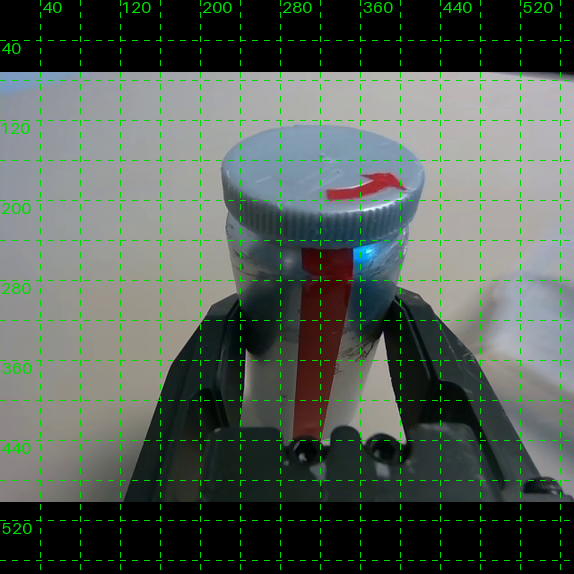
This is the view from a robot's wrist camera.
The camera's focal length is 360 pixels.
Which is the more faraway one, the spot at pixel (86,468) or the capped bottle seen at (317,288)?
The spot at pixel (86,468), by depth.
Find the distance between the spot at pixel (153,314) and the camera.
Looks like 23.5 cm.
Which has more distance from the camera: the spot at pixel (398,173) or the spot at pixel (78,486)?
The spot at pixel (78,486) is further.
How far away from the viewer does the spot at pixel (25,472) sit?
16.4 cm or so.
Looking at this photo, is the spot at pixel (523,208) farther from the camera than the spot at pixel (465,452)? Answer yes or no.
yes
